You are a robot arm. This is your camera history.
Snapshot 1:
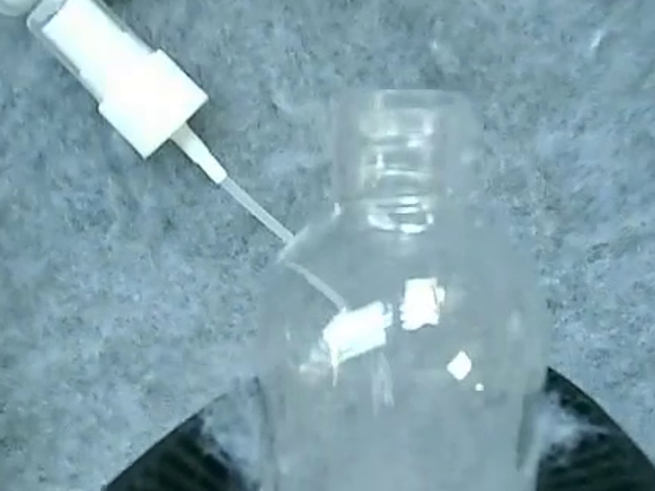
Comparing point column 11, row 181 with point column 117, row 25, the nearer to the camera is point column 117, row 25.
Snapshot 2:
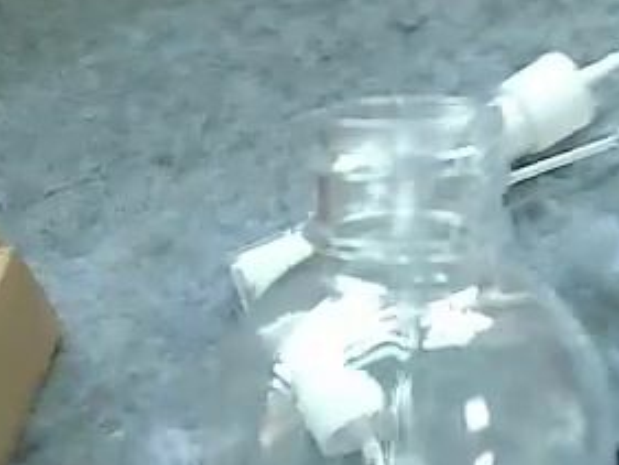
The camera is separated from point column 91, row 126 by 31.2 cm.
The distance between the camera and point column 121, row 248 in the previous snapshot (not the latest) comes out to 20.3 cm.
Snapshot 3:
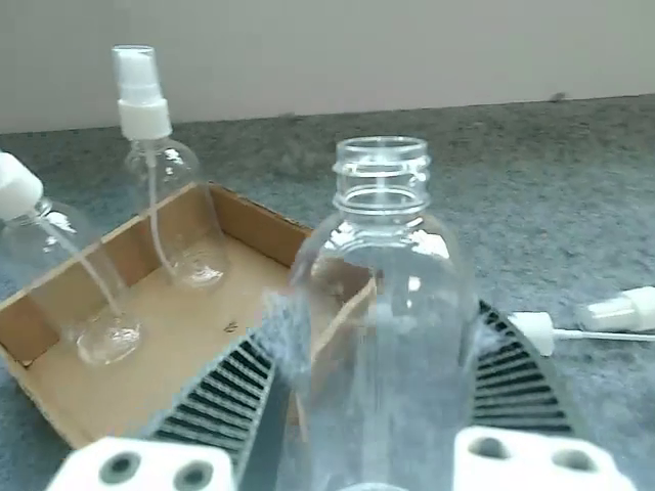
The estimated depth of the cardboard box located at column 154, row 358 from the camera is 25.9 cm.
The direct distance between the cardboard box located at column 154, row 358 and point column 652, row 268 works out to 30.7 cm.
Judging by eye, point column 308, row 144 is 41.8 cm from the camera.
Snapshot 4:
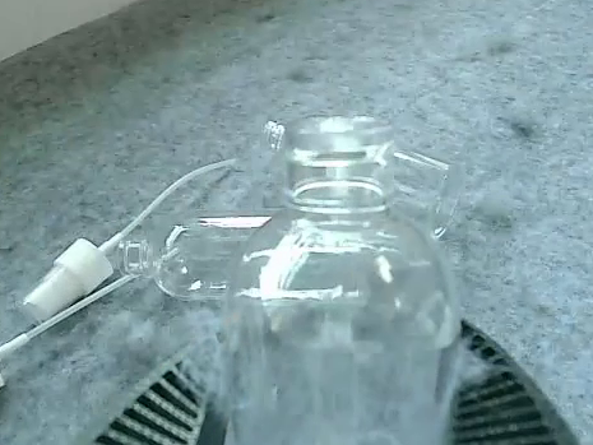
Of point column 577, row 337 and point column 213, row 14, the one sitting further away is point column 213, row 14.
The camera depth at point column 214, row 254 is 28.7 cm.
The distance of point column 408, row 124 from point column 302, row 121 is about 6.6 cm.
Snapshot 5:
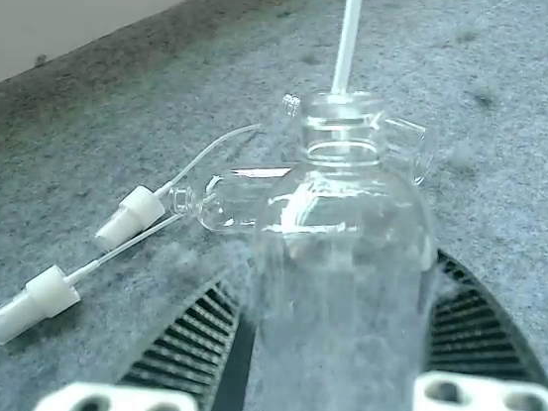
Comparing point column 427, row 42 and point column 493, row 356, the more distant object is point column 427, row 42.
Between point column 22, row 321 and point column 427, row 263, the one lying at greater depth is point column 22, row 321.
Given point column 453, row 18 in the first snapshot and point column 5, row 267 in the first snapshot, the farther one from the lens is point column 5, row 267 in the first snapshot.
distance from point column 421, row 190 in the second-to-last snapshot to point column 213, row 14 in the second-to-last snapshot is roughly 28.5 cm
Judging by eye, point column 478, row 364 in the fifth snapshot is 8.2 cm from the camera.
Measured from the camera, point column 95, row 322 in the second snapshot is 27.3 cm away.
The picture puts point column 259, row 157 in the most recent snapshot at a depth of 31.7 cm.
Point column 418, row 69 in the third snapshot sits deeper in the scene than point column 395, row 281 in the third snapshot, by 32.0 cm.
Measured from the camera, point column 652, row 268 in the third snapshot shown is 29.1 cm away.
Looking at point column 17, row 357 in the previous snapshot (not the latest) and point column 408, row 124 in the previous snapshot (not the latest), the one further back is point column 408, row 124 in the previous snapshot (not the latest).
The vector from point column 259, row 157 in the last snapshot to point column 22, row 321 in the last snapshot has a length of 17.1 cm.
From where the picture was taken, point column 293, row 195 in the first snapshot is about 19.3 cm away.
